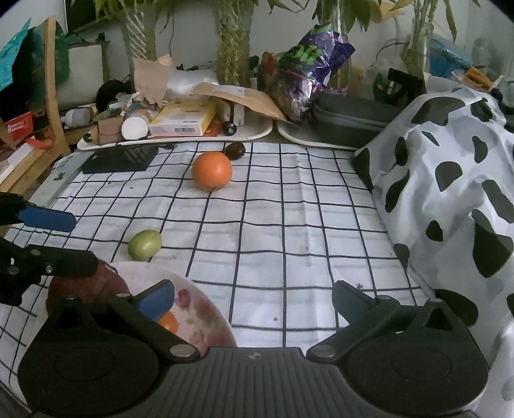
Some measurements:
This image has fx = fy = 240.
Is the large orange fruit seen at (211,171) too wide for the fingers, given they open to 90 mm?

no

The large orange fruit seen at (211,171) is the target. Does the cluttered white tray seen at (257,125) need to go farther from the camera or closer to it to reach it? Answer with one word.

closer

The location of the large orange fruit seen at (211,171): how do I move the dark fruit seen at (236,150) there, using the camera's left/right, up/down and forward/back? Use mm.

24 left, 49 down, 71 back

